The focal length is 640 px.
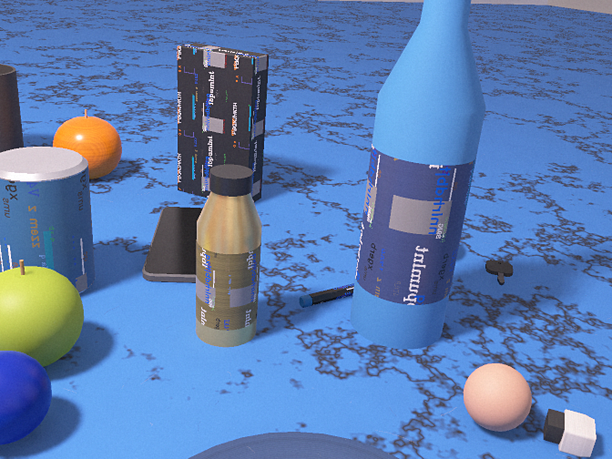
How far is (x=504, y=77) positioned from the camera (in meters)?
1.676

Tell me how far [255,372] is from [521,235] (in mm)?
396

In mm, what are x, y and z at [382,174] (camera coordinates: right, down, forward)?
(54, -39, 455)

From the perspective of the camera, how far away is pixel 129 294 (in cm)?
53.8

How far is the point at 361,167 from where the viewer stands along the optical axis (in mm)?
899

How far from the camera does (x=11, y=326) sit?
0.402 m

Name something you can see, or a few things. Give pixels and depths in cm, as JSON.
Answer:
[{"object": "key", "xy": [499, 270], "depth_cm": 62.7}, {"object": "can", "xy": [42, 211], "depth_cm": 48.0}, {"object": "ball", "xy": [1, 397], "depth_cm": 35.0}]

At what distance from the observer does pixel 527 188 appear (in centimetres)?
87.0

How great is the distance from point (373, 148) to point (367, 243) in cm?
7.2

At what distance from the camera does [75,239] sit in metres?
0.506

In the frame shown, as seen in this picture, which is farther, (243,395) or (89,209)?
(89,209)

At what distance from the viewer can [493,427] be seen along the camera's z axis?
0.404 meters

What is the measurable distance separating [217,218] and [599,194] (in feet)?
2.077

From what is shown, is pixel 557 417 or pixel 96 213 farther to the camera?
pixel 96 213

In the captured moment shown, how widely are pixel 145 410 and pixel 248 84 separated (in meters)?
0.378

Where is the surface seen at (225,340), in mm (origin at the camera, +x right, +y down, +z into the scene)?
(-60, 82, 478)

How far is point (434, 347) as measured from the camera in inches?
19.77
